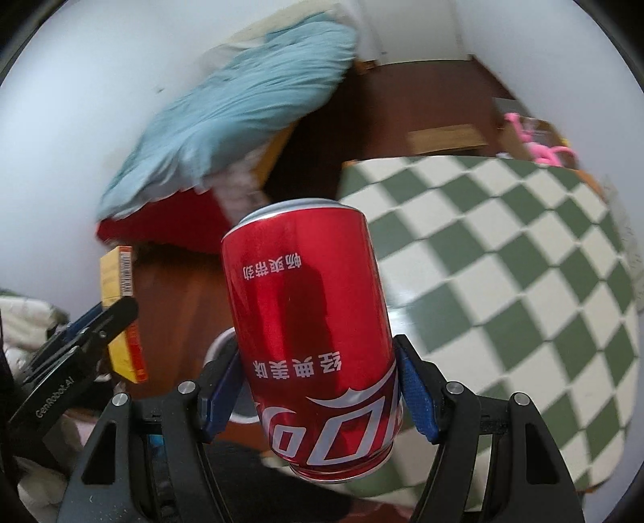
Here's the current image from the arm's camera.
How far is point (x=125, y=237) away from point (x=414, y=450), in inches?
70.2
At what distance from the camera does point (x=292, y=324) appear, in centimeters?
8.4
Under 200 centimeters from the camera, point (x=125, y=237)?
yes
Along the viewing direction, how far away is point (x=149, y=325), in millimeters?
1193
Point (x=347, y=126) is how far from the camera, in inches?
51.6
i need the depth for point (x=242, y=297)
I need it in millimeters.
92
